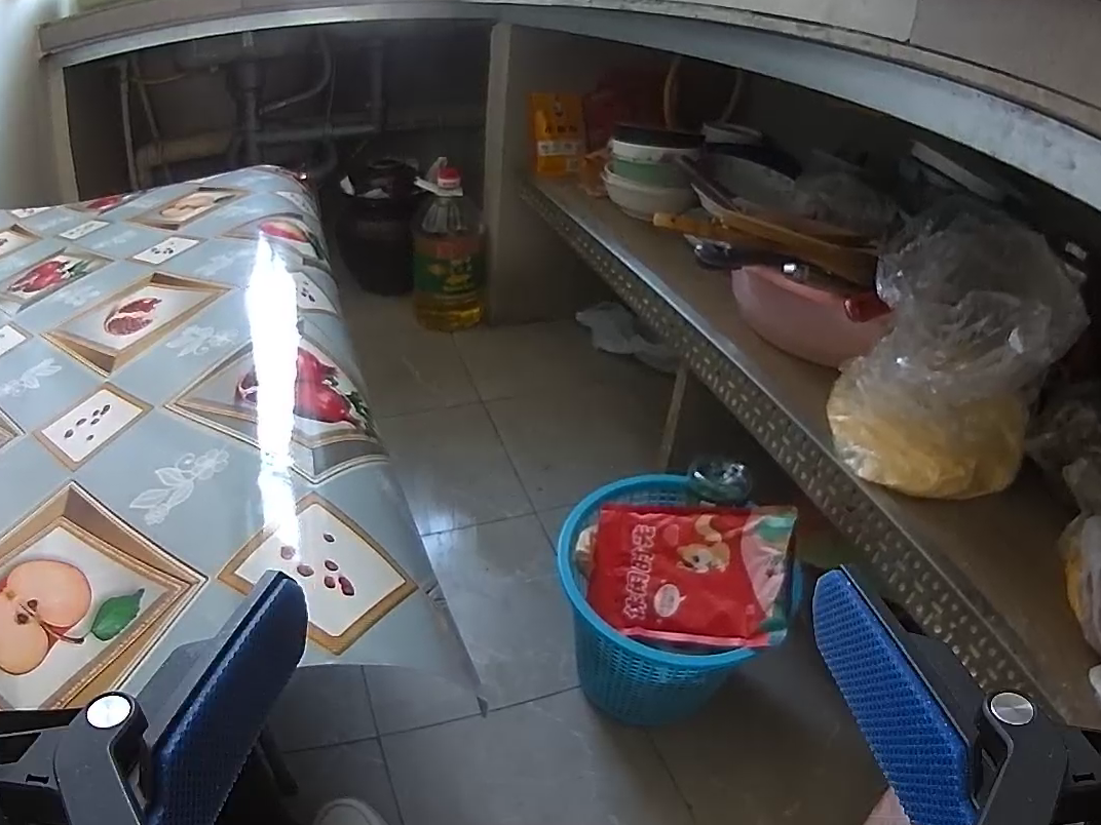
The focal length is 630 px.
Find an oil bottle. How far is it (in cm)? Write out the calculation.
Location: (445, 228)
Edges: (413, 244), (483, 244)
Apparent size = 483 − 413 = 70 px
Actual size ≈ 14.6 cm
Distance = focal length × actual size ÷ apparent size = 630 × 14.6 ÷ 70 = 131.4 cm
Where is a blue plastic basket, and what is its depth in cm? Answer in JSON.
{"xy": [645, 686], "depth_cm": 57.6}
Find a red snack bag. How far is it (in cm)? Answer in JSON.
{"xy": [674, 575], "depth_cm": 58.3}
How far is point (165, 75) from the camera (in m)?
1.29
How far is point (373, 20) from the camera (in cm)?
110.2
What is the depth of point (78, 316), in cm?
40.7
